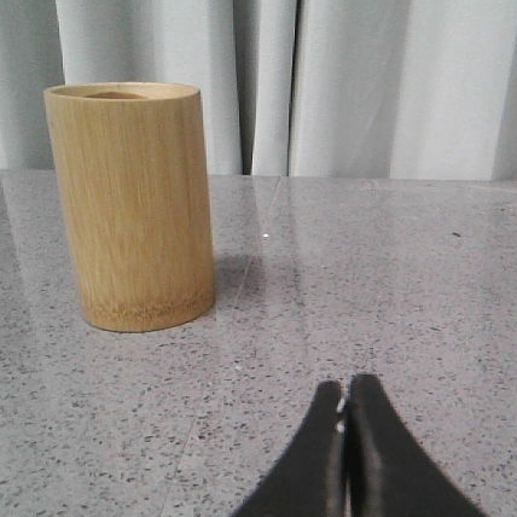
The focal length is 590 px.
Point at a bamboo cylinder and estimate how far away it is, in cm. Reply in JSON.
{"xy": [129, 204], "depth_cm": 30.9}
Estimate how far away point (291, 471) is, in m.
0.080
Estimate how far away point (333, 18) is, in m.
0.618
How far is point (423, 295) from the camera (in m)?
0.393
